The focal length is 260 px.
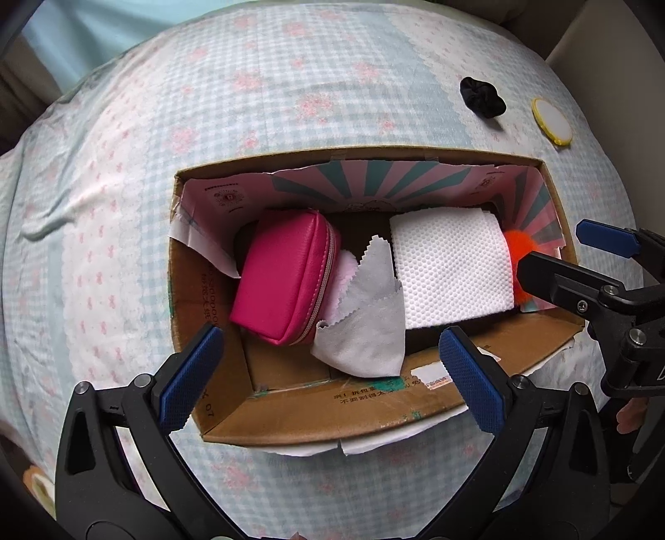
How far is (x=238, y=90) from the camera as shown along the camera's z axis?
0.918 ft

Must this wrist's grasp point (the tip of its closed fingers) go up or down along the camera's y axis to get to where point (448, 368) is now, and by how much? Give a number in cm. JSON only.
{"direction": "down", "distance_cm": 1.8}

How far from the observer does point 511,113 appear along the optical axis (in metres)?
0.312

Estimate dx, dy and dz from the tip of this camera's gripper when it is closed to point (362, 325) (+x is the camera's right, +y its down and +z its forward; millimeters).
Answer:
(20, 15, 44)

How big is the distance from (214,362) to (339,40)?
0.457 m

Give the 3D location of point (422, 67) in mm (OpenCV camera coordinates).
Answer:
(144, -299, 313)

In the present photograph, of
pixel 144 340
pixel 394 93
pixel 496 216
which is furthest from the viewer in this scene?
pixel 394 93

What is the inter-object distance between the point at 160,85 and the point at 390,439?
1.742 feet

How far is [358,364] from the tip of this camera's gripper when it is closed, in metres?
0.064

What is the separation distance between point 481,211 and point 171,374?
0.828 feet

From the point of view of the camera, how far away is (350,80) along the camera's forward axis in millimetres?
292

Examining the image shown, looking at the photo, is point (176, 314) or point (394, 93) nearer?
point (176, 314)

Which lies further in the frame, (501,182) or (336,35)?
(336,35)

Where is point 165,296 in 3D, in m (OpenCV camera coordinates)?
(-0.173, 0.044, 0.222)

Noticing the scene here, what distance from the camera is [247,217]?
0.210m

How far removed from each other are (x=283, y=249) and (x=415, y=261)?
0.103 m

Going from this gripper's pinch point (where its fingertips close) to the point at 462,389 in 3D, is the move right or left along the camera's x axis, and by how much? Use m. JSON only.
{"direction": "right", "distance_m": 0.053}

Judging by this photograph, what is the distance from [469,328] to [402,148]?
0.598ft

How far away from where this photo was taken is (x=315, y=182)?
7.17 inches

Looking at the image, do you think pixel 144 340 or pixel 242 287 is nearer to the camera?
pixel 242 287

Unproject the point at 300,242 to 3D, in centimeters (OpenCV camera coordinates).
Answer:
(-2.3, -0.8, 17.8)

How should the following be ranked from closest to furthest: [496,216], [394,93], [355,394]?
[355,394]
[496,216]
[394,93]

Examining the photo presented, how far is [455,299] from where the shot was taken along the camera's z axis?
0.603 feet

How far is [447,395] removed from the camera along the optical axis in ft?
0.440

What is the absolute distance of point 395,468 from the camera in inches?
7.73

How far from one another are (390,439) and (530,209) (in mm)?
247

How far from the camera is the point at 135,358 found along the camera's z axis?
20.3 cm
